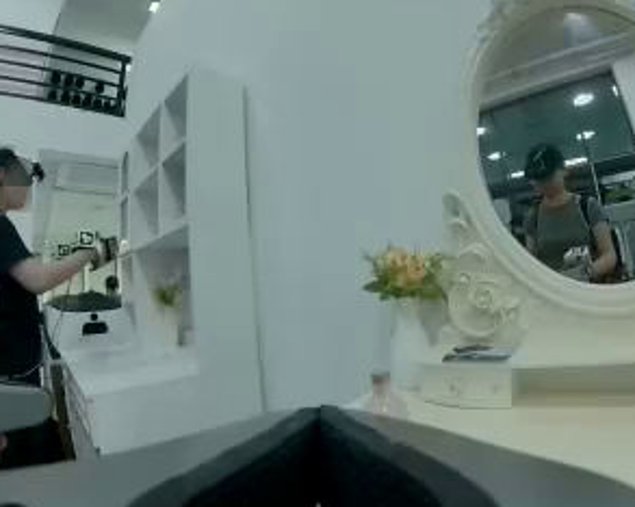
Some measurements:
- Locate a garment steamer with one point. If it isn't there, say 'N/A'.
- N/A
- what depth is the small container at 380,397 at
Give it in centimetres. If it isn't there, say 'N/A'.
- Approximately 46.0 cm.
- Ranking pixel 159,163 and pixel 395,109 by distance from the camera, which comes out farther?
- Pixel 159,163 is the more distant one.
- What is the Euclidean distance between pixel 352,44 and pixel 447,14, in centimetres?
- I'd say 30.8 cm.
